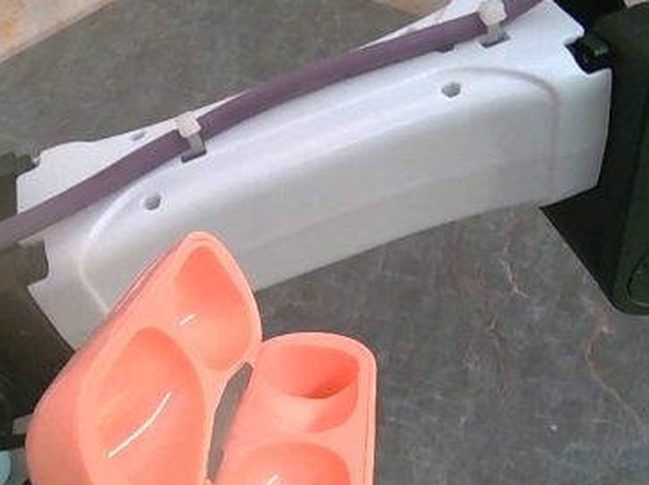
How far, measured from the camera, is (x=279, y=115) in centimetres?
22.0

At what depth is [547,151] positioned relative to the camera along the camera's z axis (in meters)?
0.223

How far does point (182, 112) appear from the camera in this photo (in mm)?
672

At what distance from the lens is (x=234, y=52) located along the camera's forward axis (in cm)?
75.3

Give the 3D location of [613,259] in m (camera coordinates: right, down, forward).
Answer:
(0.096, 0.006, 0.244)

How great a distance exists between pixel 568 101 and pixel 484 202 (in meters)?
0.040

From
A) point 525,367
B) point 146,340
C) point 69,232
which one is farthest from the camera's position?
point 525,367

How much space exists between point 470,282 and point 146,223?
1.197ft

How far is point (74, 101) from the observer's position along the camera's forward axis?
676 mm

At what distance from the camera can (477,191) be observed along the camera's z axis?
230 mm

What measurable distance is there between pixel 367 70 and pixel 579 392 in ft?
1.056

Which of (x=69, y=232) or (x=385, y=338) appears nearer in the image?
(x=69, y=232)

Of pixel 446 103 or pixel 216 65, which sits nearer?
pixel 446 103

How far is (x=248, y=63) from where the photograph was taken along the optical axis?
739mm

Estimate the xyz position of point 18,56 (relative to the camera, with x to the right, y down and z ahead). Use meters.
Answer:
(-0.321, -0.196, 0.733)

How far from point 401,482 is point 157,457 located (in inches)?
14.21

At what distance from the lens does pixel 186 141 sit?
0.703ft

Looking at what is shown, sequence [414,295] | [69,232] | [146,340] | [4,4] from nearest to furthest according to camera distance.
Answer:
[146,340] < [69,232] < [414,295] < [4,4]

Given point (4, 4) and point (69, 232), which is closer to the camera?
point (69, 232)

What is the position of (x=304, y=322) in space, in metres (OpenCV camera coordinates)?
(-0.014, 0.056, 0.494)

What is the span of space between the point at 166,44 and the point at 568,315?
0.496 meters

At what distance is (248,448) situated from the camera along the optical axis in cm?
8.9

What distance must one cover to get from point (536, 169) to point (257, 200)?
0.087 metres
